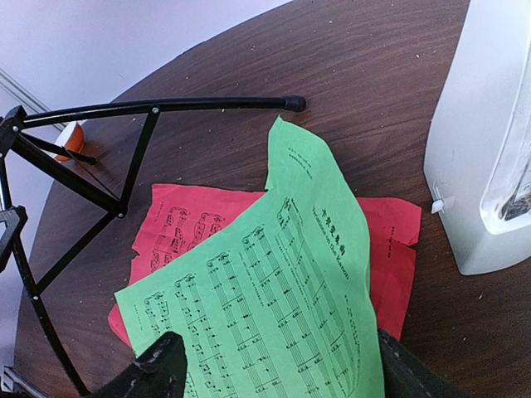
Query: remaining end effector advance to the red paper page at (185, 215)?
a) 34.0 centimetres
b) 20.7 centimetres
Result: b
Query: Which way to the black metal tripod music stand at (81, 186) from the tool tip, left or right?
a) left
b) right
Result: a
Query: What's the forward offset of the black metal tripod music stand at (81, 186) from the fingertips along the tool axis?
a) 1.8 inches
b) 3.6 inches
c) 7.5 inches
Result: c
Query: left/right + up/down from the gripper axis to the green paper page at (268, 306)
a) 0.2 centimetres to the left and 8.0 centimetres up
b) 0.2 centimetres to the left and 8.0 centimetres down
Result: b
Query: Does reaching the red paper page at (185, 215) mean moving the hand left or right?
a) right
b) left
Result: b
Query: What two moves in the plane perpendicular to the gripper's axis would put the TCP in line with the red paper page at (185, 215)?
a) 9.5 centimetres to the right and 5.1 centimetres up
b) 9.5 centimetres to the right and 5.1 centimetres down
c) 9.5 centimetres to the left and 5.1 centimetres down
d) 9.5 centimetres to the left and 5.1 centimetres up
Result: c
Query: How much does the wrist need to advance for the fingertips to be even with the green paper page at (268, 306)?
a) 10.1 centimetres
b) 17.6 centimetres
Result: a
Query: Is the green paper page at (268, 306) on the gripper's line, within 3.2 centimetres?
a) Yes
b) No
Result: b
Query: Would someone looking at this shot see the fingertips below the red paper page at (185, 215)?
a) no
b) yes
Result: b
